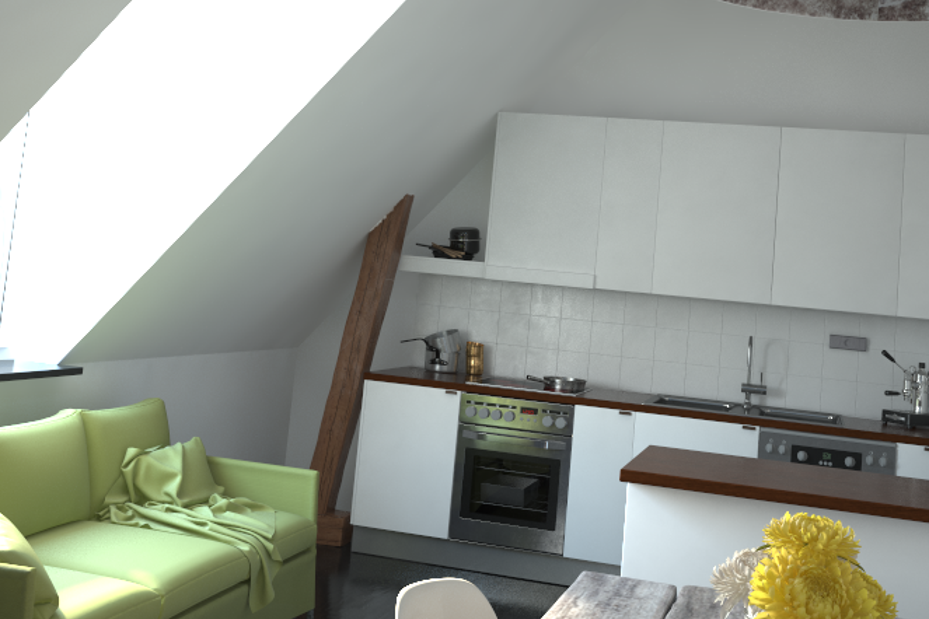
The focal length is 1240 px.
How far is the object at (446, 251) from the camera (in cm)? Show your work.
Opposite edges: (415, 244), (473, 257)
Physical size ≈ 33.5 cm
Size in pixels = √((473 - 415)² + (257 - 244)²) = 59 px
Depth = focal length · physical size / size in pixels = 1240 · 33.5 / 59 = 704.1 cm
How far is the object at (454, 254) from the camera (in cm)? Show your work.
Opposite edges: (429, 248), (474, 254)
Physical size ≈ 25.6 cm
Size in pixels = √((474 - 429)² + (254 - 248)²) = 45 px
Depth = focal length · physical size / size in pixels = 1240 · 25.6 / 45 = 705.4 cm
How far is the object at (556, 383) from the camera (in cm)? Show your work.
Opposite edges: (526, 379), (585, 385)
Physical size ≈ 31.6 cm
Size in pixels = √((585 - 526)² + (385 - 379)²) = 59 px
Depth = focal length · physical size / size in pixels = 1240 · 31.6 / 59 = 664.1 cm
